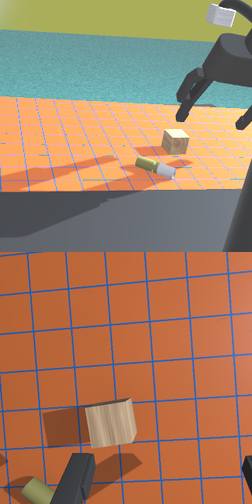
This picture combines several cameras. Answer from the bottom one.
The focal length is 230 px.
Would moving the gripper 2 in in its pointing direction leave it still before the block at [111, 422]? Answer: no
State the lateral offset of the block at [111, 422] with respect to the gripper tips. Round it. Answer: 3 cm to the left
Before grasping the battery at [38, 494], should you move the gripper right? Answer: no
